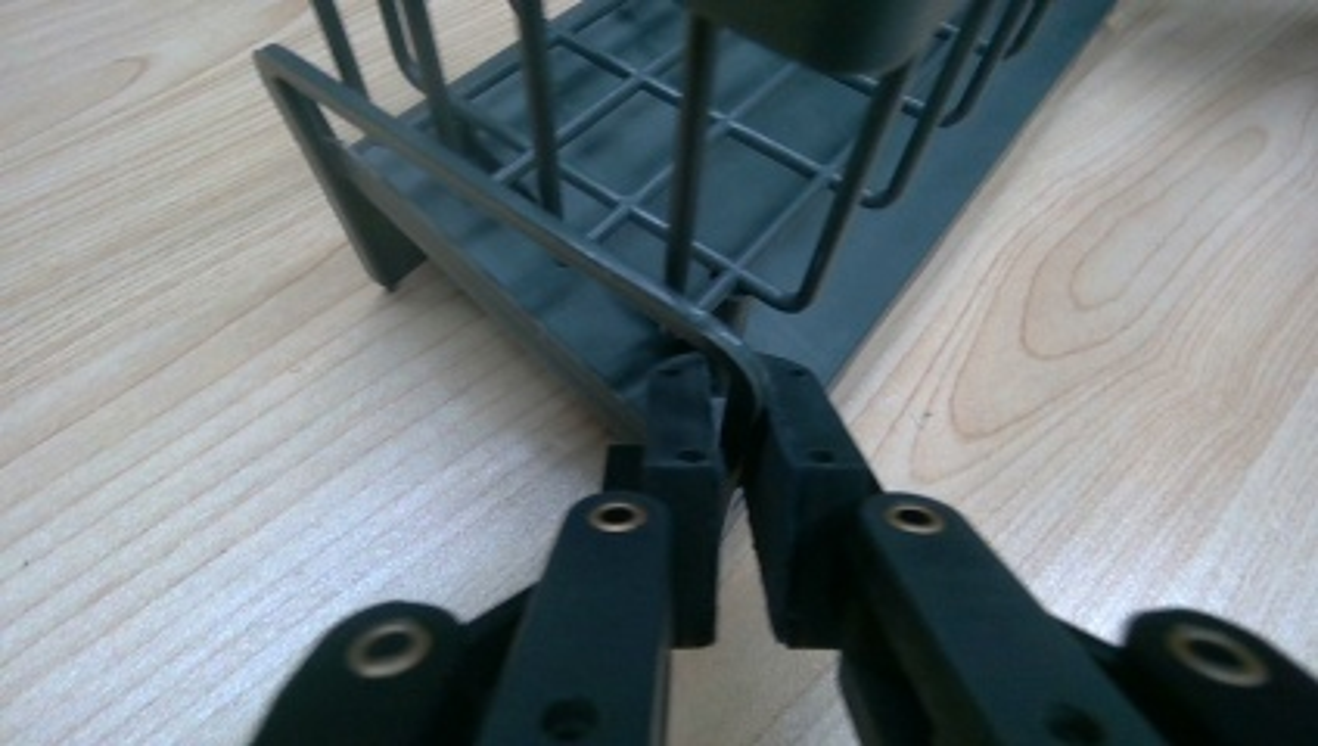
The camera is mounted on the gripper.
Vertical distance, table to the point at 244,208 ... 0 millimeters
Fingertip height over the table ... 23 millimeters
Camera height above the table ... 121 millimeters
